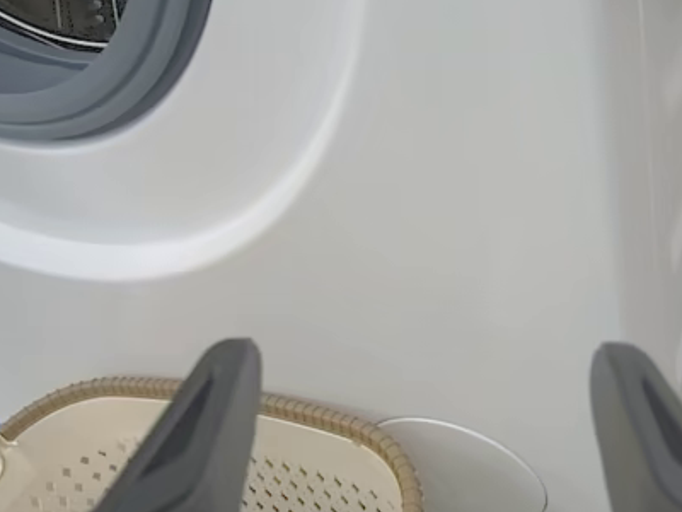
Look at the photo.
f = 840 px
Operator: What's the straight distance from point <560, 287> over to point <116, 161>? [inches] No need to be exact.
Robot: Somewhere around 9 inches.
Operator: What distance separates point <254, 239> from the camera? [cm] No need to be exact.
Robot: It's about 40 centimetres away.
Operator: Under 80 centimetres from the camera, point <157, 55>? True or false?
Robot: True.
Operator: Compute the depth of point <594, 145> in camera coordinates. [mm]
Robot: Estimated at 290 millimetres.
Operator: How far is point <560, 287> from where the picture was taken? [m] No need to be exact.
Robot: The depth is 0.34 metres.
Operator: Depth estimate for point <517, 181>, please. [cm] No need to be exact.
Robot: Estimated at 31 centimetres.
